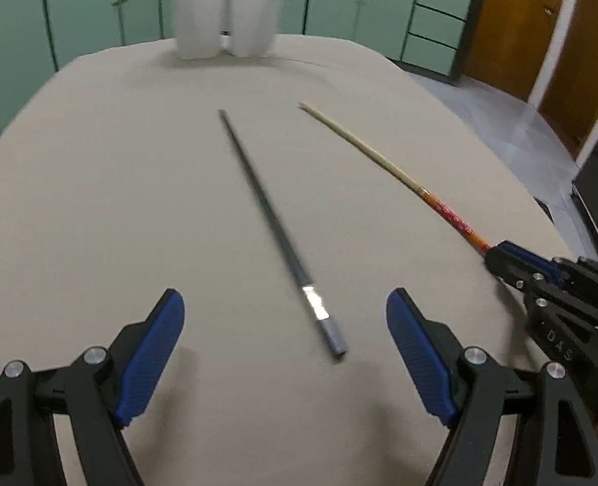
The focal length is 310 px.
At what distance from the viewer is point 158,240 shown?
6.71 inches

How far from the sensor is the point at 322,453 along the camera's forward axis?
0.112 m

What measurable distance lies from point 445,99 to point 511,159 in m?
0.626

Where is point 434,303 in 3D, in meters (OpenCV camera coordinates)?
(0.078, 0.036, 0.166)

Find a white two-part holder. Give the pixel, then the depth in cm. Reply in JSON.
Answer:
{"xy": [226, 14], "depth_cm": 32.6}

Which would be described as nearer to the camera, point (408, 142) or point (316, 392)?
point (316, 392)

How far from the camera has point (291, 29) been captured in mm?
1898

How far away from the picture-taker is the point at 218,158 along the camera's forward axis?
224mm

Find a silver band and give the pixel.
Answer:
(315, 302)

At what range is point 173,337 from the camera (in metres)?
0.104

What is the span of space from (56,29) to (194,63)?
4.482 feet

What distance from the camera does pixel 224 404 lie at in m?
0.121

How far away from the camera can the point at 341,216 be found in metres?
0.200

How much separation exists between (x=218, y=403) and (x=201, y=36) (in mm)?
422

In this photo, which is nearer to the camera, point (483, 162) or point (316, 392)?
point (316, 392)

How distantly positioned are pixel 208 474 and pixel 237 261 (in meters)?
0.112

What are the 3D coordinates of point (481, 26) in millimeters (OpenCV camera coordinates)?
(1600, -1788, 1844)

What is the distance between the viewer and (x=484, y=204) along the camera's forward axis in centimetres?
23.0

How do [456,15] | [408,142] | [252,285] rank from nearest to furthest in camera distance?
1. [252,285]
2. [408,142]
3. [456,15]
